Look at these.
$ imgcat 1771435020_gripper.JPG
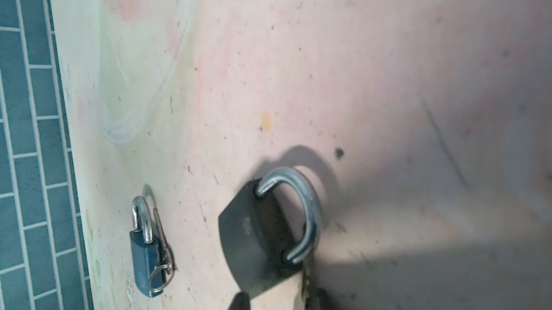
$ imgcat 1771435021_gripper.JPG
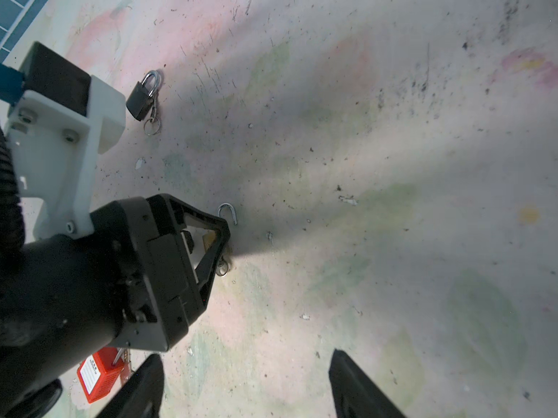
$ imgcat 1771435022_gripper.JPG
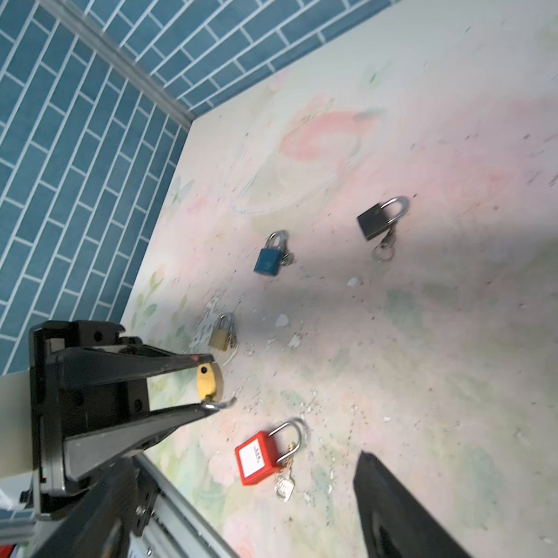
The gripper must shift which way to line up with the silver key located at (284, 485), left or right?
Right
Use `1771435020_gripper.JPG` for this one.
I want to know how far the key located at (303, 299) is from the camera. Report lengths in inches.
About 3.9 inches
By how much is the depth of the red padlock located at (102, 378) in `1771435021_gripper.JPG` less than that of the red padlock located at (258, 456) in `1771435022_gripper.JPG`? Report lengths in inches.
3.9 inches
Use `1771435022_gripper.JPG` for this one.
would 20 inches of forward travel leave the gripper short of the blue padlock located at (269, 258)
No
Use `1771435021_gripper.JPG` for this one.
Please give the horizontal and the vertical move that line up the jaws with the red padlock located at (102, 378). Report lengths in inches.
Left by 5.5 inches; down by 5.9 inches
